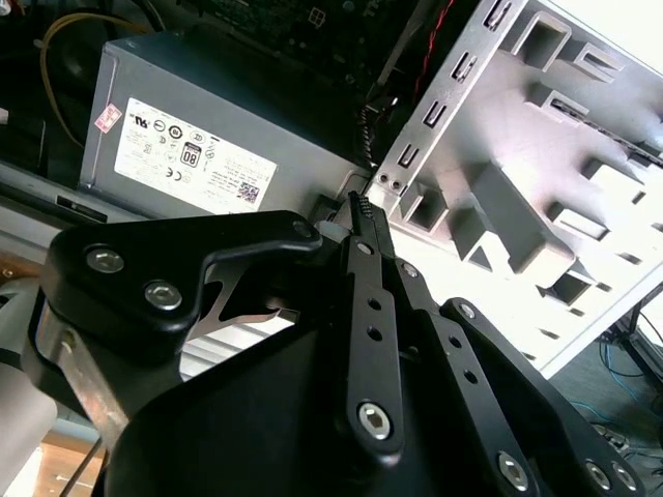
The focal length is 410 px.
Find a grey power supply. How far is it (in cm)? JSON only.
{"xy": [205, 126], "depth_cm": 20.2}
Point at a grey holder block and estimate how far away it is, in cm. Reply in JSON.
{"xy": [540, 256], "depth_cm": 24.7}
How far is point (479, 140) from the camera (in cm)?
35.2
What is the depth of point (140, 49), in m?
0.196
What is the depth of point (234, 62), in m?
0.262
